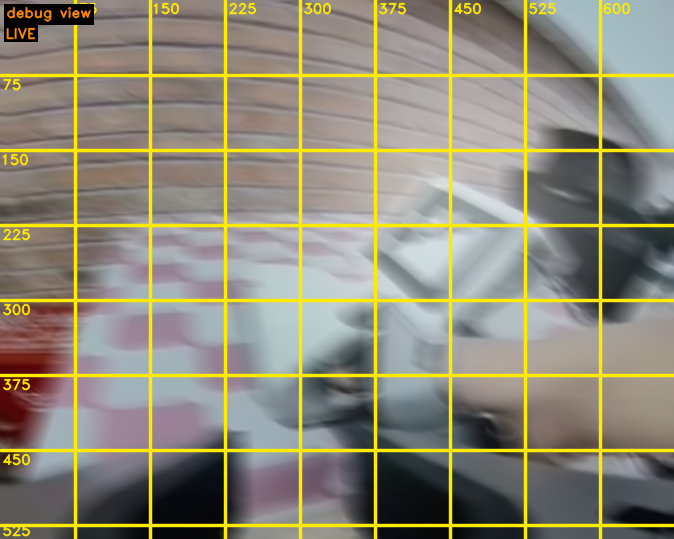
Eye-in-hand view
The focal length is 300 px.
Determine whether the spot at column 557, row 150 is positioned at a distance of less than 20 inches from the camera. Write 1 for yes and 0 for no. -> 0
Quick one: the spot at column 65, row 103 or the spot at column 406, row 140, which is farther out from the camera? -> As for the spot at column 406, row 140 and the spot at column 65, row 103, the farther away is the spot at column 406, row 140.
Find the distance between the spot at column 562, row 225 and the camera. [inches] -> The spot at column 562, row 225 is at a depth of 30.5 inches.
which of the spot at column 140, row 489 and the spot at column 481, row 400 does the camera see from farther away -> Of the spot at column 140, row 489 and the spot at column 481, row 400, the more distant from the viewpoint is the spot at column 481, row 400.
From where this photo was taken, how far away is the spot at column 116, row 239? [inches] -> From where the picture was taken, the spot at column 116, row 239 is about 22.8 inches away.
